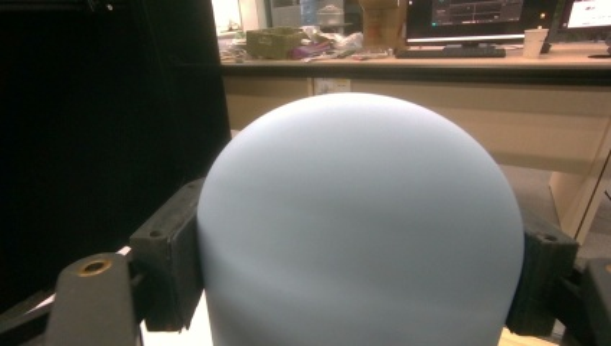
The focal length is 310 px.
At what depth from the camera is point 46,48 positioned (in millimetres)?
973

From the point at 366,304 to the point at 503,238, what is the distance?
3.2 cm

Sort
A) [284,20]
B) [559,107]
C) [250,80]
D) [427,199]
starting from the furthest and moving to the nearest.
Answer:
[284,20]
[250,80]
[559,107]
[427,199]

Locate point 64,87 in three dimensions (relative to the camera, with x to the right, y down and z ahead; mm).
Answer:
(-796, -283, 1026)

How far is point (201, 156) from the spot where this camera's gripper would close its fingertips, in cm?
138.1

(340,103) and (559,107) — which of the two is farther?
(559,107)

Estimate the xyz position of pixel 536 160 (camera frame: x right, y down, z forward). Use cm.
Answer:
(102.0, -5.3, 136.9)

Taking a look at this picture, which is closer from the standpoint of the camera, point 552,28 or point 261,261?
point 261,261

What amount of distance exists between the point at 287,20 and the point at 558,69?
3.05 meters

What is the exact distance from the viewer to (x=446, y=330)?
67 millimetres

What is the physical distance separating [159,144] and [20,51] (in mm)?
513

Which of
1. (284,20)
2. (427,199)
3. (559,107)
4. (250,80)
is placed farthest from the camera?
(284,20)

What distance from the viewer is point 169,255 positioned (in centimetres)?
6.9

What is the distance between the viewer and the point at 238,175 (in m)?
0.07

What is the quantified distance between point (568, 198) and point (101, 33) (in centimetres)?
207.5

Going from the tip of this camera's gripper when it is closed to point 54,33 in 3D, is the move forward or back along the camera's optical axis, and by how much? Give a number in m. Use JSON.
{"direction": "forward", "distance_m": 0.870}

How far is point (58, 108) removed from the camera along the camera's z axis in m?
1.02

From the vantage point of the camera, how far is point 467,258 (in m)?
0.07

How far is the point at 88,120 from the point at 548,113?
1.76 m

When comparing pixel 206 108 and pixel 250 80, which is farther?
pixel 250 80

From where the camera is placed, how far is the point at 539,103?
4.107ft

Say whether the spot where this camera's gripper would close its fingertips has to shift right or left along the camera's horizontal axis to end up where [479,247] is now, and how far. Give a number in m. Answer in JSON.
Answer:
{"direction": "right", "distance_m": 0.027}

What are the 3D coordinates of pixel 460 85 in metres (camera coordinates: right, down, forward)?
(0.679, -0.380, 1.362)

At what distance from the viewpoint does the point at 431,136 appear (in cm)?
6.7

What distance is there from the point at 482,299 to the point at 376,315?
0.077ft

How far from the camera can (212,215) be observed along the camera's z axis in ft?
0.25

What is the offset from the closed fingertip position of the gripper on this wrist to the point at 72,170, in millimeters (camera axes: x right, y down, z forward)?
(-814, -13, 965)
